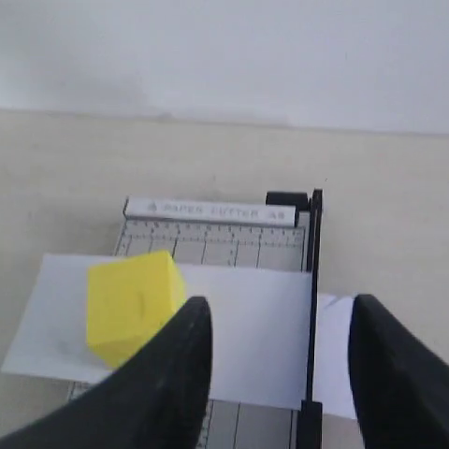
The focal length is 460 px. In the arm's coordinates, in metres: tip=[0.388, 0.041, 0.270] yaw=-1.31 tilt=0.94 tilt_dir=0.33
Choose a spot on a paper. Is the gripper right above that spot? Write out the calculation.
Paper: at (331, 374)
Going straight down, the gripper lands at: (303, 443)
Offset right in the picture ≈ 0.022 m
Offset up in the picture ≈ 0.048 m
Picture right, in the arm's axes = (cos(yaw), sin(yaw)) = (cos(-1.31), sin(-1.31)) = (0.258, -0.966)
Picture up, in the arm's axes = (-sin(yaw), cos(yaw)) = (0.966, 0.258)
Move = offset right * picture right + offset up * picture up = 0.022 * (0.258, -0.966) + 0.048 * (0.966, 0.258) = (0.052, -0.009) m
Target = tip + move = (0.388, 0.041) + (0.052, -0.009) = (0.440, 0.032) m
Distance to move = sqrt(0.052^2 + (-0.009)^2) = 0.053 m
Lined up (within 0.02 m)? 0.053 >= 0.02, so no
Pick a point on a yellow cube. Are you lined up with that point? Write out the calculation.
Yellow cube: at (136, 294)
Going straight down, the gripper lands at: (303, 443)
Offset right in the picture ≈ -0.117 m
Offset up in the picture ≈ 0.088 m
Picture right, in the arm's axes = (cos(yaw), sin(yaw)) = (cos(-1.31), sin(-1.31)) = (0.258, -0.966)
Picture up, in the arm's axes = (-sin(yaw), cos(yaw)) = (0.966, 0.258)
Move = offset right * picture right + offset up * picture up = -0.117 * (0.258, -0.966) + 0.088 * (0.966, 0.258) = (0.055, 0.136) m
Target = tip + move = (0.388, 0.041) + (0.055, 0.136) = (0.443, 0.177) m
Distance to move = sqrt(0.055^2 + 0.136^2) = 0.147 m
Lined up (within 0.02 m)? 0.147 >= 0.02, so no
